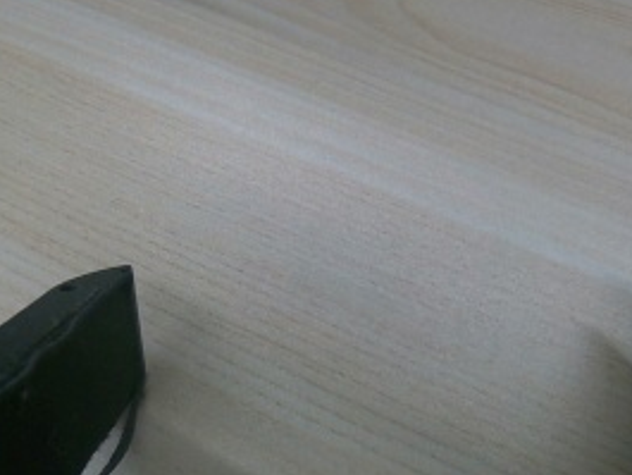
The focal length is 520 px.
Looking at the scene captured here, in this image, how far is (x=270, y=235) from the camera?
0.11 m

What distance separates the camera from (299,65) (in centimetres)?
13.5

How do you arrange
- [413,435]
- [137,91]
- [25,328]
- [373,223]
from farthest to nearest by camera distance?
[137,91], [373,223], [413,435], [25,328]

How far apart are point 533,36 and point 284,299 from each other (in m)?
0.10

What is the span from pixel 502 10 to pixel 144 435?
137mm

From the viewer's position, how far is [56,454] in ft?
0.21

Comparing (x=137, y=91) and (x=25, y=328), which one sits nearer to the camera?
(x=25, y=328)

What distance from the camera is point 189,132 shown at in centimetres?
12.6

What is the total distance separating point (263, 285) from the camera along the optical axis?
0.349 ft

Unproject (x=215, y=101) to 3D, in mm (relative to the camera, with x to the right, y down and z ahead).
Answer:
(-25, -34, 131)

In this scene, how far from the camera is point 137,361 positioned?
0.09 m

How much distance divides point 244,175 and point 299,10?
0.06 metres

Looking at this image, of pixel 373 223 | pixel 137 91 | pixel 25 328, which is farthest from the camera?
pixel 137 91

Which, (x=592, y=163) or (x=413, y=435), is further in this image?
(x=592, y=163)

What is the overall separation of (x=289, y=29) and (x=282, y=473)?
11.0cm

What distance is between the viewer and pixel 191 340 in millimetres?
102

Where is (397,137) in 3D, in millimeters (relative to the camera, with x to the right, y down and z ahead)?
(19, -24, 123)

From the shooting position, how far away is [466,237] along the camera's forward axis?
10.9 cm

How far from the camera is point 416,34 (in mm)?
139

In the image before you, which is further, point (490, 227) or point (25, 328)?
point (490, 227)

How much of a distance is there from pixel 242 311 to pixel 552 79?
9.6 cm

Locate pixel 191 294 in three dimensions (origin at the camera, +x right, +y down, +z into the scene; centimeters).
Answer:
(-2.5, 1.2, 10.6)

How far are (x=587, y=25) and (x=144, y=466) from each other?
0.15m
